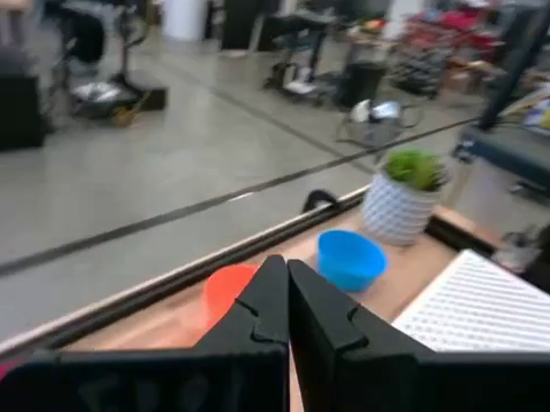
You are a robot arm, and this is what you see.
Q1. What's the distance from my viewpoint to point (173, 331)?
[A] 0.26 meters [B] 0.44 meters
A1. [B]

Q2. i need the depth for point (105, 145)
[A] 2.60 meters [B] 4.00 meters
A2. [A]

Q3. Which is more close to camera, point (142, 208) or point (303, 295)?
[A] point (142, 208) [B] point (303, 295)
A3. [B]

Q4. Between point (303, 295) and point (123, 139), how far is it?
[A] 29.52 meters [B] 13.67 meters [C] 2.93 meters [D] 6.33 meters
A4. [C]

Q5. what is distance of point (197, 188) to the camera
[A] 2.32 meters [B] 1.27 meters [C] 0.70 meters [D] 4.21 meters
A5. [A]

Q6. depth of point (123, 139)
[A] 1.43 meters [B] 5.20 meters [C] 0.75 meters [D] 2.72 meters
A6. [D]

